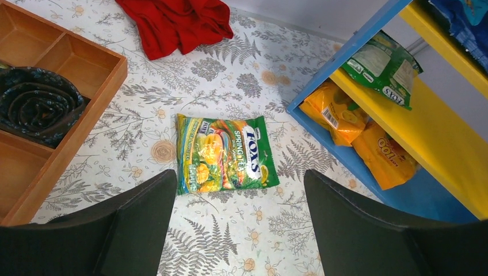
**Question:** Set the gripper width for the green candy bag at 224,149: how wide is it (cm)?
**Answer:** 16.5

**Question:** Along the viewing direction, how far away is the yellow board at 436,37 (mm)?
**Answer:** 305

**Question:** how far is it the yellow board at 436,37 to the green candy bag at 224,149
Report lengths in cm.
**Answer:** 32.5

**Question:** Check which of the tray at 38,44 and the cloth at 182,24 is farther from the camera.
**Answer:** cloth

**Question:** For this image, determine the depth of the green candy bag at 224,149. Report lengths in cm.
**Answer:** 40.9

